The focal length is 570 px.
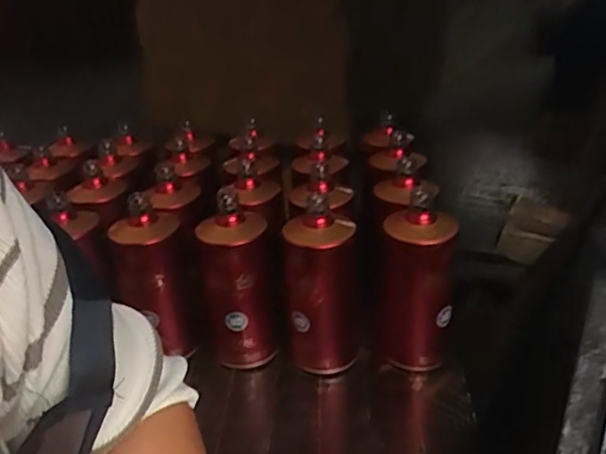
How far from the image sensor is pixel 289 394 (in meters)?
0.646

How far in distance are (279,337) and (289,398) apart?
9.6cm

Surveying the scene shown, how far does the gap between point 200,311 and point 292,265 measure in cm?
13.4

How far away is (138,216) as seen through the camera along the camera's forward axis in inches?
25.44

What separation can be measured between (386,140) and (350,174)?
99 mm

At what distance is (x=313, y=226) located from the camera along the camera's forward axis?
0.618 m

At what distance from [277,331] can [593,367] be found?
377 millimetres

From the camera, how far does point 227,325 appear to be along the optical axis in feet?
2.161

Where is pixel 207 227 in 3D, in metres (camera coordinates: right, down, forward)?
(-0.109, 0.001, 0.644)

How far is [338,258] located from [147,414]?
364 mm

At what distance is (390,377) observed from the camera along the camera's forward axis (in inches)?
25.69

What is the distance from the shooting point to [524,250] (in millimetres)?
924

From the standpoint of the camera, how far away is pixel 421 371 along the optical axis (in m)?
0.655

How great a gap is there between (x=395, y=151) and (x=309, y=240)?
0.263 metres

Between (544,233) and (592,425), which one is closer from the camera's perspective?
(592,425)

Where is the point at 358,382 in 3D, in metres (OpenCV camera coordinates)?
(0.065, 0.182, 0.664)

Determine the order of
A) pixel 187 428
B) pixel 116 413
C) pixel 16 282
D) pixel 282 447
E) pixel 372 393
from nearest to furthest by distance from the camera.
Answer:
pixel 16 282 → pixel 116 413 → pixel 187 428 → pixel 282 447 → pixel 372 393

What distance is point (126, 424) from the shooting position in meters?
0.312

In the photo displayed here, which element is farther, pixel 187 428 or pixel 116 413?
pixel 187 428

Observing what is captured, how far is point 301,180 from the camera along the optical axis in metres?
0.803

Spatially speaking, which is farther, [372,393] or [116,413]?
[372,393]

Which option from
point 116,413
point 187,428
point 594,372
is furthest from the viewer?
point 594,372

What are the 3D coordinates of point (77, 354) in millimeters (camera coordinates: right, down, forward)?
(-108, 61, 272)
